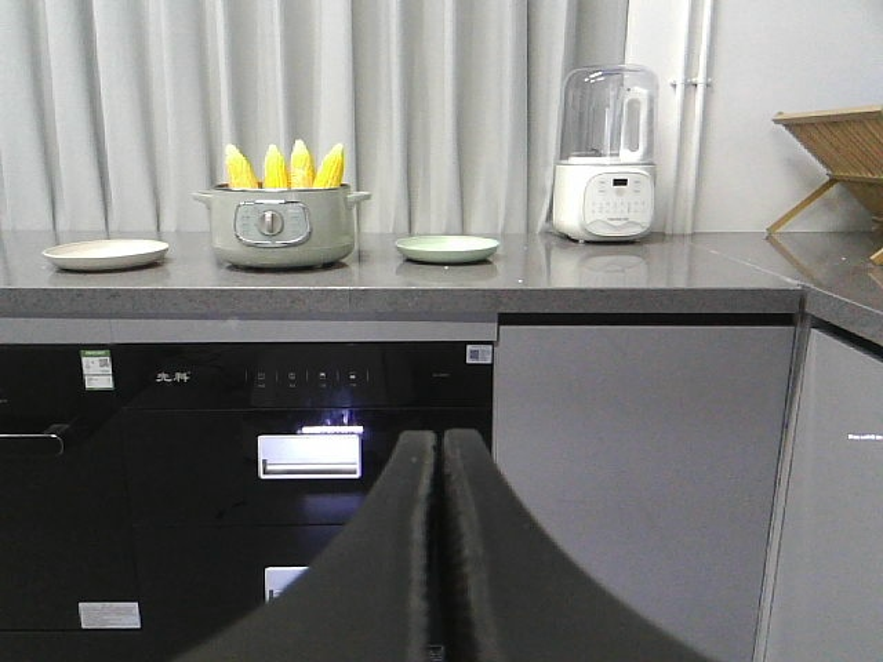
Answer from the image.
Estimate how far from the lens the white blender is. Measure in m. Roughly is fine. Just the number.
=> 1.4
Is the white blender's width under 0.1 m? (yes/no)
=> No
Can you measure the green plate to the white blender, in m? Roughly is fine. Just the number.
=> 0.4
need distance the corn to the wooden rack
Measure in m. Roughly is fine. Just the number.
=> 1.2
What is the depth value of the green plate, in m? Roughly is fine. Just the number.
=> 1.3
